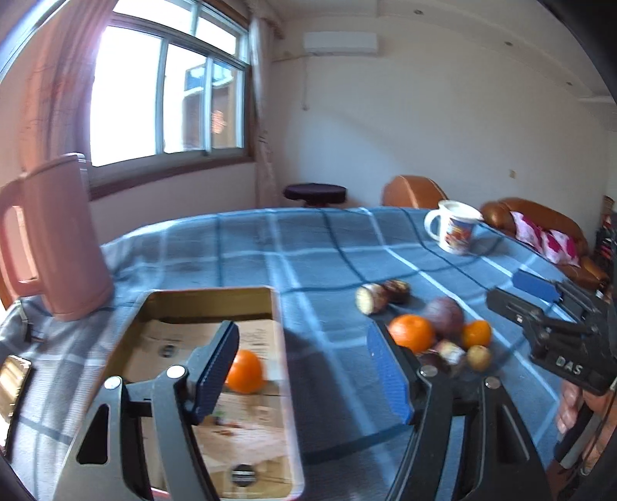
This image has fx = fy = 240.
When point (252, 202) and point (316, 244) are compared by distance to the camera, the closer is point (316, 244).
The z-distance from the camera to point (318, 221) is 45 cm.
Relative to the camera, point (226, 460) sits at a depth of 12 cm.
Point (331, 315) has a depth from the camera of 26 cm.
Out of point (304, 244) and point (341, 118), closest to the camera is point (304, 244).
